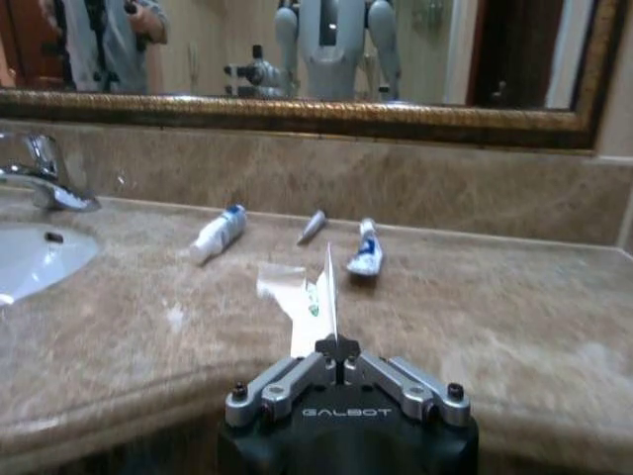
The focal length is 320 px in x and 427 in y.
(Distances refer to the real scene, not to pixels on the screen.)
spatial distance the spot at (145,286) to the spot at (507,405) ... 0.445 m.
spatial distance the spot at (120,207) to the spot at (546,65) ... 0.875 m.
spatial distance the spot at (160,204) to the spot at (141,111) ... 0.152 m.
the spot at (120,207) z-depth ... 0.703 m.
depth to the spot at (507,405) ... 0.290 m.
